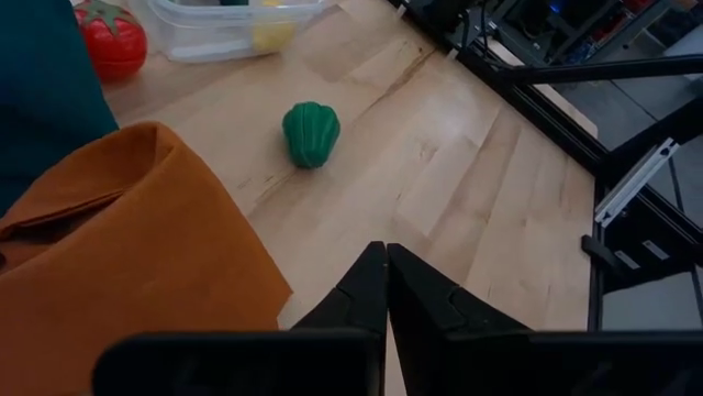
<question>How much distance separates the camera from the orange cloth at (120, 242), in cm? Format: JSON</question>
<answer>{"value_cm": 15}</answer>
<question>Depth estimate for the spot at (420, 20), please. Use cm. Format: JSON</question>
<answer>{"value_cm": 55}</answer>
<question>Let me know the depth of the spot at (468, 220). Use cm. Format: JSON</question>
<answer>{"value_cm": 38}</answer>
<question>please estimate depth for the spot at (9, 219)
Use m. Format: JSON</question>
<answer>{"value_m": 0.17}</answer>
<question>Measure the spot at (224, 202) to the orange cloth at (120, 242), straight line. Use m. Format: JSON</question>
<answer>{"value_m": 0.05}</answer>
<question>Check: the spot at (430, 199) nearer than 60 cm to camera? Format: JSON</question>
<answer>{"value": true}</answer>
